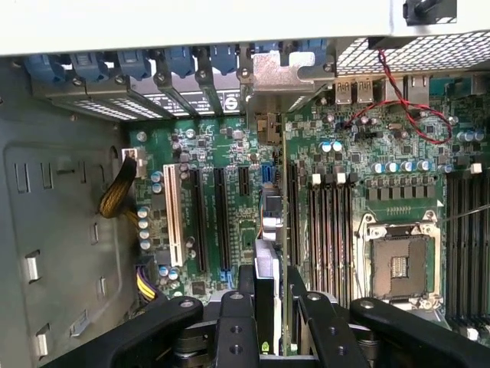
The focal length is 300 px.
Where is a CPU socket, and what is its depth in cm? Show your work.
Position in the image: (398, 264)
Endpoints: (353, 262), (440, 259)
Size in pixels = sqrt((440 - 353)^2 + (262 - 259)^2) = 87 px
Real size: about 8.0 cm
Distance = focal length * real size / size in pixels = 300 * 8.0 / 87 = 27.6 cm
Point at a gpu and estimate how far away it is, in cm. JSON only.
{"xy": [268, 268], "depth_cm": 13.6}
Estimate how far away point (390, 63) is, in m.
0.195
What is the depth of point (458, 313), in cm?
27.0
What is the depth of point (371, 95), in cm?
23.8
